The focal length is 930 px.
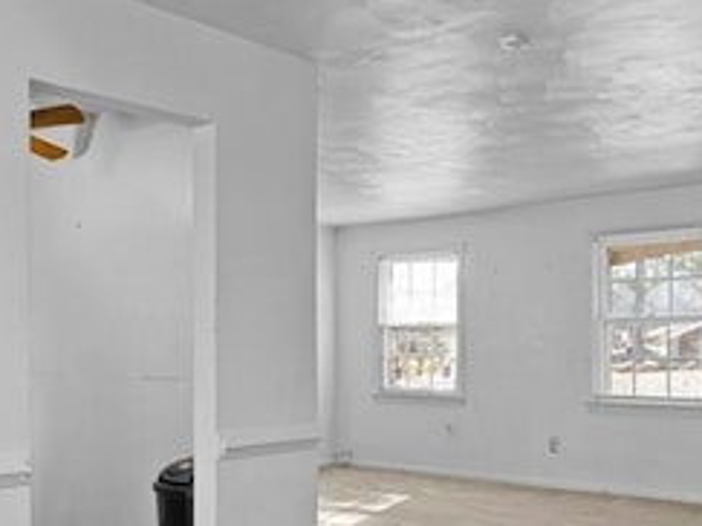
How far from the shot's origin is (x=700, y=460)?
7019 millimetres

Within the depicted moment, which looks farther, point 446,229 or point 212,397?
point 446,229

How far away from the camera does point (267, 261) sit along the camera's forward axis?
3902 mm

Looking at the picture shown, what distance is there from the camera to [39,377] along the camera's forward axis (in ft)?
17.0

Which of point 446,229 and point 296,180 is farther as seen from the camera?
point 446,229

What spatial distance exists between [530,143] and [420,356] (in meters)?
3.55

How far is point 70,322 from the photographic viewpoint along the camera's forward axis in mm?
5032

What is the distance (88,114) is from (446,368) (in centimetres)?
480

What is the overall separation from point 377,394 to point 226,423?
5.48 m

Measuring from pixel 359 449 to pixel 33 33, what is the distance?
6.67 meters

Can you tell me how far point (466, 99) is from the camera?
4.77 meters

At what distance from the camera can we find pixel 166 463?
14.8 feet

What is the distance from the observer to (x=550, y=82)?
4483 mm

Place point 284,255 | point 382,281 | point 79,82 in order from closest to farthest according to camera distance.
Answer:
point 79,82 → point 284,255 → point 382,281

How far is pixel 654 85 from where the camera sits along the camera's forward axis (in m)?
4.53

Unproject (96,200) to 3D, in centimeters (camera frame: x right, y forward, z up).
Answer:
(-135, 493, 32)

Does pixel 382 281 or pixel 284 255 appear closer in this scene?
pixel 284 255

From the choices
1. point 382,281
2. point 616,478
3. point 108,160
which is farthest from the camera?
point 382,281

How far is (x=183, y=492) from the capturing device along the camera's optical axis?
12.9 ft

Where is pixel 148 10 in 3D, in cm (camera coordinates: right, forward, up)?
(-75, 350, 92)

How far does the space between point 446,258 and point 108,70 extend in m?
5.62

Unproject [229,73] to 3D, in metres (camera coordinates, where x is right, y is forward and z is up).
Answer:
(-0.49, 3.81, 0.75)

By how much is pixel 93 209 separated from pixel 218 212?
1.48m
